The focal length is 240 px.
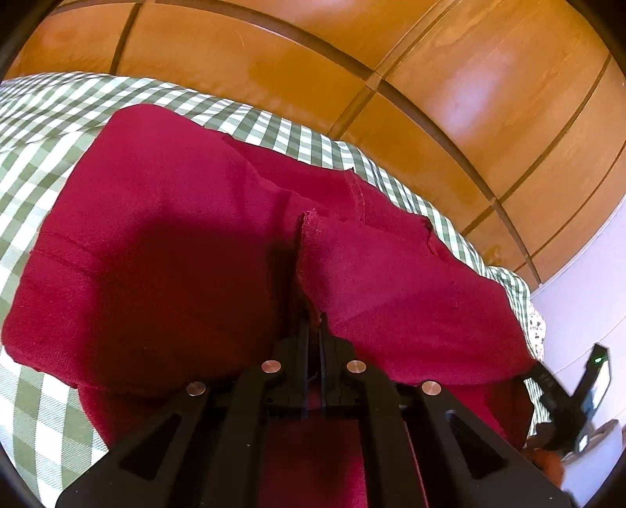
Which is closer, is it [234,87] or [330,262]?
[330,262]

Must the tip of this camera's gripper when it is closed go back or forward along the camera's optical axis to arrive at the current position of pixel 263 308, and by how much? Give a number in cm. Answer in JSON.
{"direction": "back", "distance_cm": 2.8}

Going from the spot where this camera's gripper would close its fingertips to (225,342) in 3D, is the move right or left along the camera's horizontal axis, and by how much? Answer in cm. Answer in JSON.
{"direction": "left", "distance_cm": 3.4}

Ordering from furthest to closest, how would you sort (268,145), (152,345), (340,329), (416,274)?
(268,145), (416,274), (340,329), (152,345)

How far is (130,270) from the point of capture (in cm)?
6.6

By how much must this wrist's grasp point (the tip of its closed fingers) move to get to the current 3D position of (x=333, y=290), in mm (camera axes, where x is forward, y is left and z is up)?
(-7, -10, 20)

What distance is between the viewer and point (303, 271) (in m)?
0.12

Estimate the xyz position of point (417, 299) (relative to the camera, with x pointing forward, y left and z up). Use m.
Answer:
(0.154, -0.071, -0.025)

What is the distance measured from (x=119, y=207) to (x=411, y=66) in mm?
361

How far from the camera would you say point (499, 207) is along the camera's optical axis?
1.421ft

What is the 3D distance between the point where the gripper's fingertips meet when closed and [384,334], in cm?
4.1

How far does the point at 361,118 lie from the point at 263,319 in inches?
12.65

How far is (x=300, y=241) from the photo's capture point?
0.407ft

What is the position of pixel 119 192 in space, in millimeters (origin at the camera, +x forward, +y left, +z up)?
(69, 79, 28)

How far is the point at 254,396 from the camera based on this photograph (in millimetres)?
61

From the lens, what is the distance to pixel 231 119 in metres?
0.23

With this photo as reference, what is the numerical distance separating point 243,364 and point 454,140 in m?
0.43

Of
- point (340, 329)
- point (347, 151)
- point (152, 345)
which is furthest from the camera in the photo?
point (347, 151)

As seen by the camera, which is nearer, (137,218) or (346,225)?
(137,218)

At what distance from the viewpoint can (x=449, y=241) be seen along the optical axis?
1.164ft

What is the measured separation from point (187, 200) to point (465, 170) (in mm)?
458

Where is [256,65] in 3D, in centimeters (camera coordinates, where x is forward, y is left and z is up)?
(23.1, 7.8, 26.1)

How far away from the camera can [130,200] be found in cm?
7.2

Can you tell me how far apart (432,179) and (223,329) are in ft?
1.39

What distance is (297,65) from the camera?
0.782ft

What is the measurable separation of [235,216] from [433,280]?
0.14m

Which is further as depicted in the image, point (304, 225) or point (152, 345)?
point (304, 225)
